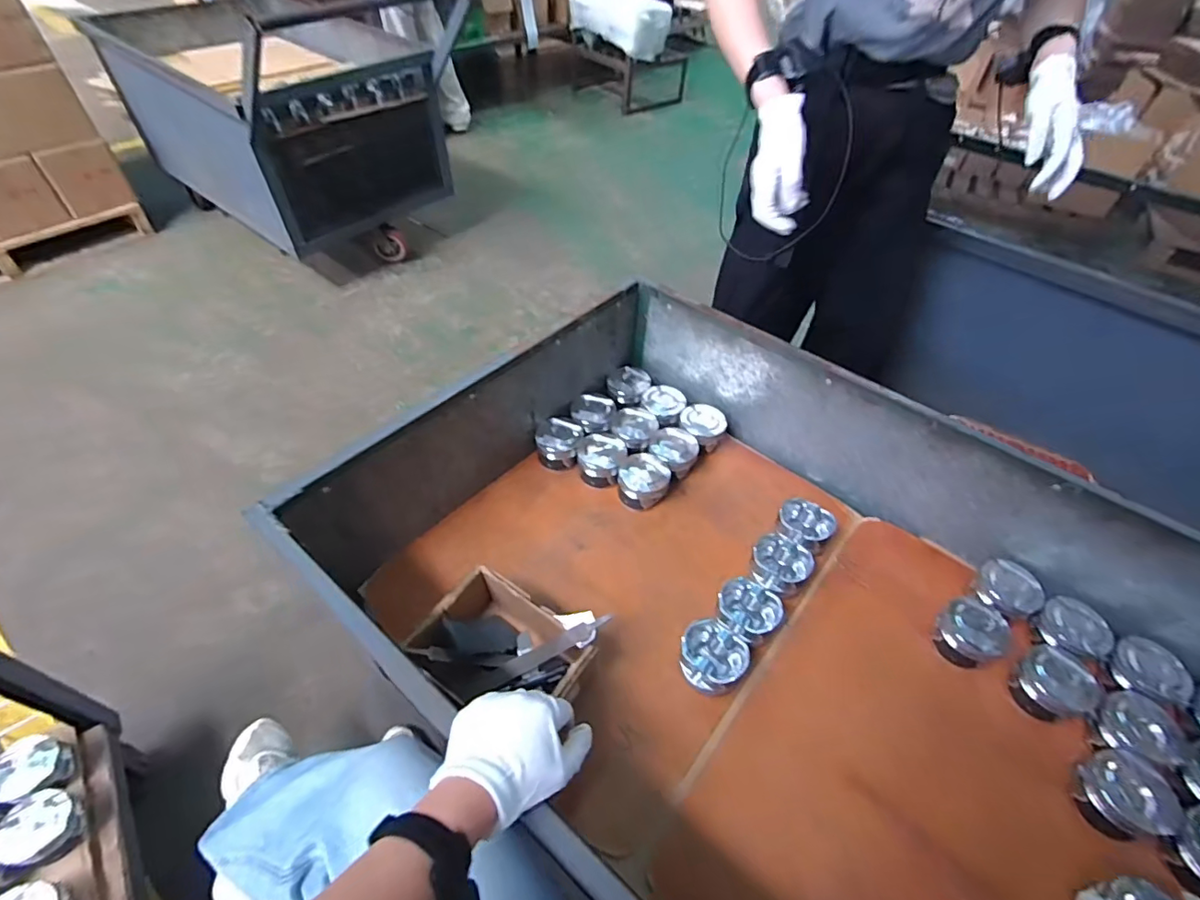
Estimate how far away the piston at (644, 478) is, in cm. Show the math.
Edge pixels: (644, 452), (644, 510)
Actual size ≈ 9.9 cm
Size in pixels = 510 - 452 = 58 px
Focal length ≈ 540 px
Distance = focal length × actual size / size in pixels = 540 × 9.9 / 58 = 92.2 cm
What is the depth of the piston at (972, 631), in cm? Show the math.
Edge pixels: (933, 631), (1011, 631)
Actual size ≈ 11.1 cm
Size in pixels = 1011 - 933 = 78 px
Distance = focal length × actual size / size in pixels = 540 × 11.1 / 78 = 76.8 cm
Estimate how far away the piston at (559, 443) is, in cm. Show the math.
Edge pixels: (558, 417), (558, 470)
Actual size ≈ 9.4 cm
Size in pixels = 470 - 417 = 53 px
Distance = focal length × actual size / size in pixels = 540 × 9.4 / 53 = 95.8 cm
